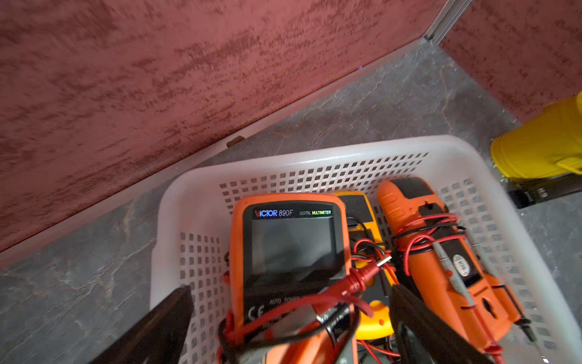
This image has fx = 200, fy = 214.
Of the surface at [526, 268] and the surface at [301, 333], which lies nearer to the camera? surface at [301, 333]
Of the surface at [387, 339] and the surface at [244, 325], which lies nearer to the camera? surface at [244, 325]
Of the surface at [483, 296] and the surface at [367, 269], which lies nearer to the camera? surface at [367, 269]
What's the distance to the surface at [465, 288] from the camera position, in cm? 18.8
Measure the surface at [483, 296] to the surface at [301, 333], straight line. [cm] 20.8
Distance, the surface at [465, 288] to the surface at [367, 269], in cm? 13.7
